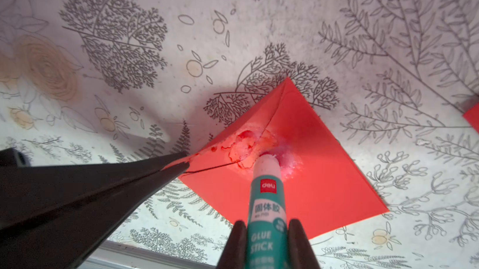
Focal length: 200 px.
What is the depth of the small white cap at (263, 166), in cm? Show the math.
Actual span ≈ 1.5 cm
Opposite edges: (253, 166), (279, 166)
Span in the image = 279 - 253 = 26 px
Distance = focal length * actual span / span in the image = 200 * 1.5 / 26 = 11.5 cm
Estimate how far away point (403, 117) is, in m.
0.111
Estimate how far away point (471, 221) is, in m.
0.139
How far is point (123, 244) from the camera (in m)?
0.216
